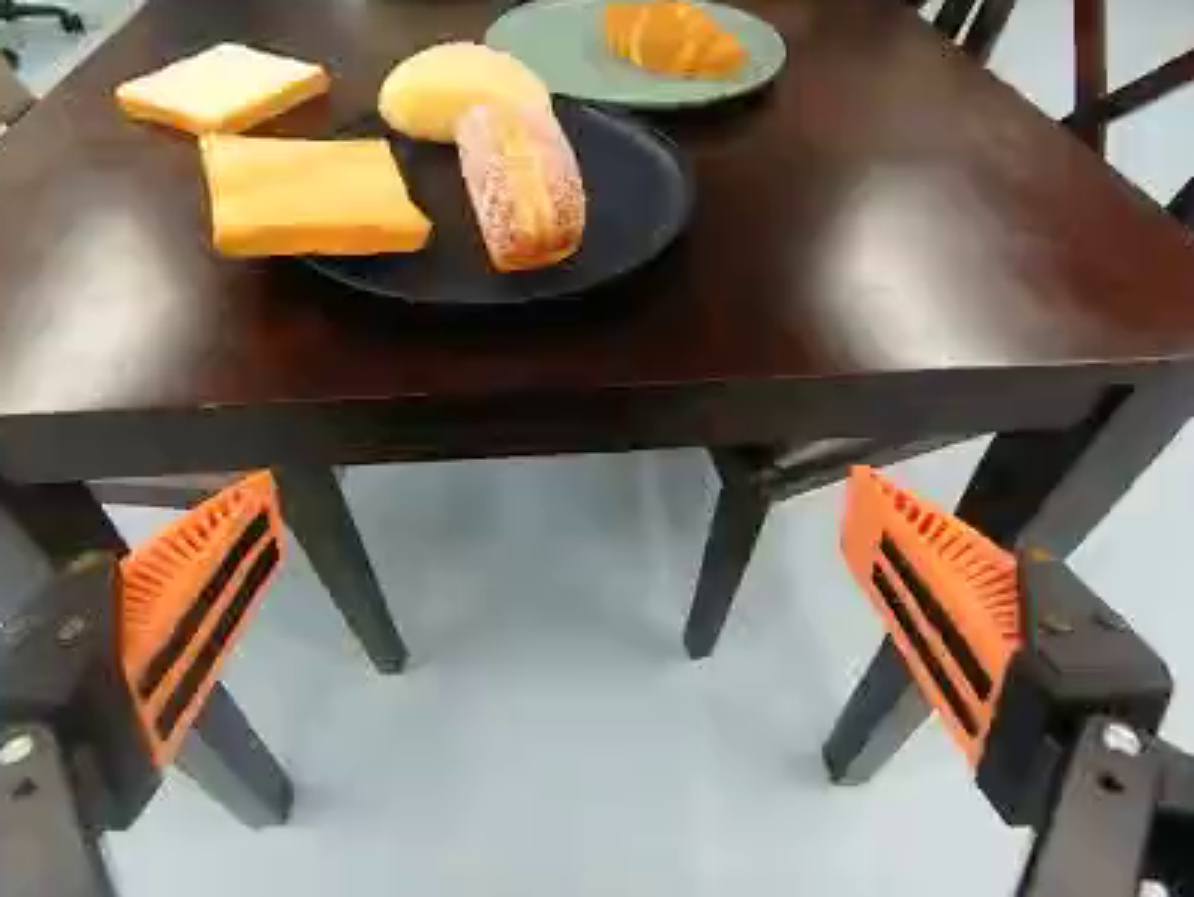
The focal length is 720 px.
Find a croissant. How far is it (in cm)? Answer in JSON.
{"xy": [673, 40], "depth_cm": 58.0}
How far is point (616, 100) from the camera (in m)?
0.53
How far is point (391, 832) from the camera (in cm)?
75.6
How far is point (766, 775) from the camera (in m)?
0.81
